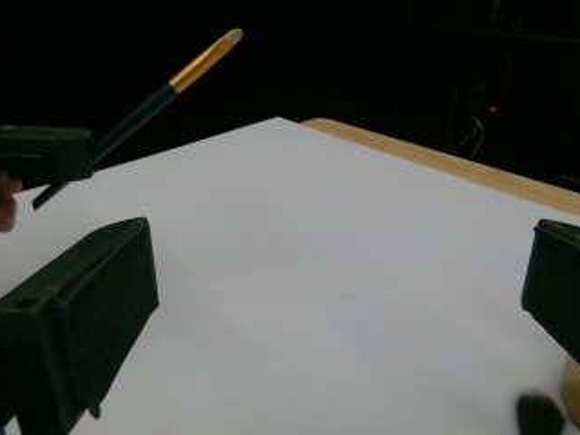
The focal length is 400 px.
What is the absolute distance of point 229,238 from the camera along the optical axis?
36.8 centimetres

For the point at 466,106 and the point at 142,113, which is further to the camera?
the point at 466,106

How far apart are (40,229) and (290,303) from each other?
26.8 centimetres

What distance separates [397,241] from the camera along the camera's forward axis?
0.350 metres

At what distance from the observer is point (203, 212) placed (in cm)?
40.8

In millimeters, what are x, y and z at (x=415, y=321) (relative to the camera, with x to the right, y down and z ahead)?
(87, 72, 268)

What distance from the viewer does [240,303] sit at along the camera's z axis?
0.964 ft

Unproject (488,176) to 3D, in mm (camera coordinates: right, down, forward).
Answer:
(253, -52, 491)

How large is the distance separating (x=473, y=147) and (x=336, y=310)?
6.121ft

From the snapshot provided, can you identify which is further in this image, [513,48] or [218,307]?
[513,48]

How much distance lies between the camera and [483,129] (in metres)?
1.863

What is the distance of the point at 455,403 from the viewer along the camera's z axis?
215 mm

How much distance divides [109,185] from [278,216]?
214mm

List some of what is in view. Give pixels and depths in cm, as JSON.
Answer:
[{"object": "thin brush", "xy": [198, 66], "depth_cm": 19.4}]

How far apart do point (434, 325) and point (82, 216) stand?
35.1cm

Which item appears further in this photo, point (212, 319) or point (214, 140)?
point (214, 140)

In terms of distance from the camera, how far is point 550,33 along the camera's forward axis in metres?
1.497

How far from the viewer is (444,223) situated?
37.2 cm
